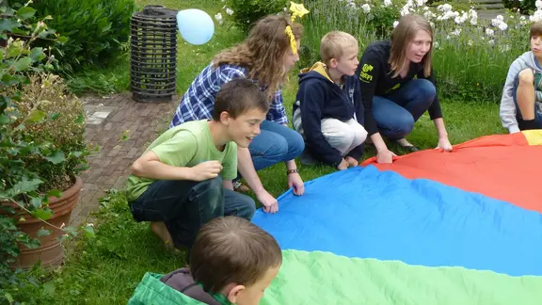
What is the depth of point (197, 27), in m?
5.148
